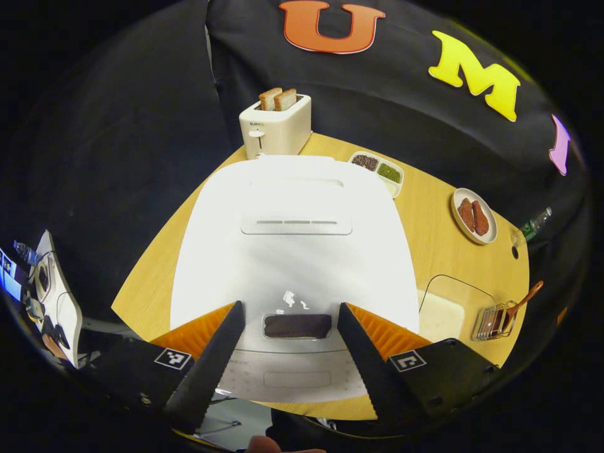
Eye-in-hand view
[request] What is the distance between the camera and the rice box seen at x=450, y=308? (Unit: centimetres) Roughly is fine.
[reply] 28 cm
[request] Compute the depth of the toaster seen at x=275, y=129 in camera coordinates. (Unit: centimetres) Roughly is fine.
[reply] 37 cm
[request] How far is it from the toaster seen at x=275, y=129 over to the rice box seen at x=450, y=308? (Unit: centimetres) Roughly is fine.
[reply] 54 cm
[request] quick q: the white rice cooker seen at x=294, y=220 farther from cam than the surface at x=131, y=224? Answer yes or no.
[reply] no
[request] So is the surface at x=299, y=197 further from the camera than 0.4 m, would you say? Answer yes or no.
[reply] no
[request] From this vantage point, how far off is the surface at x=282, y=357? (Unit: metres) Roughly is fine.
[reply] 0.12 m
